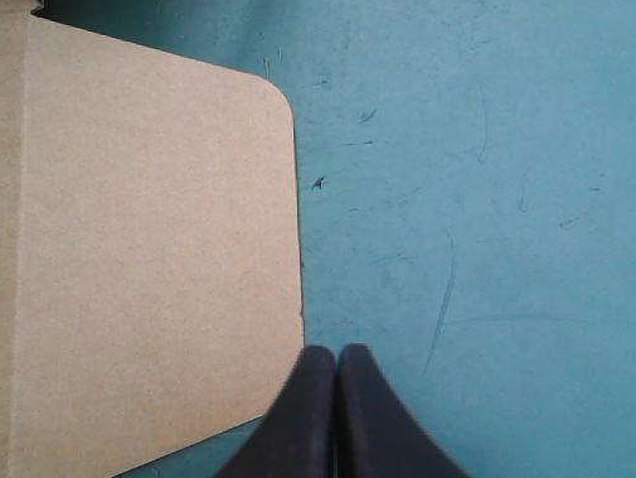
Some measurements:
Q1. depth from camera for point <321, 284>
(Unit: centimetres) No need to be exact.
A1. 22 cm

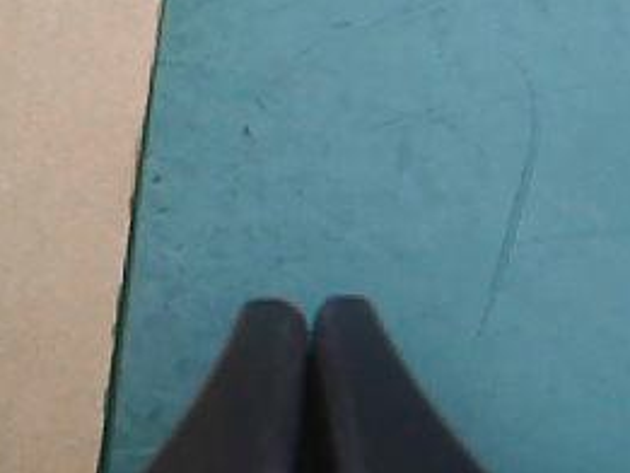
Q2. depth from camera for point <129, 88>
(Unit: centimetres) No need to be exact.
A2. 22 cm

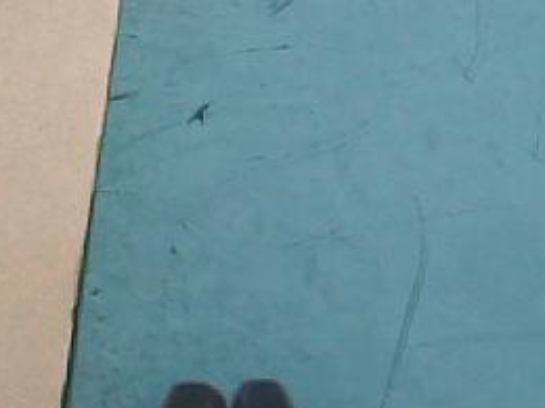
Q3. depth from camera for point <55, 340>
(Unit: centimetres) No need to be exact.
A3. 22 cm

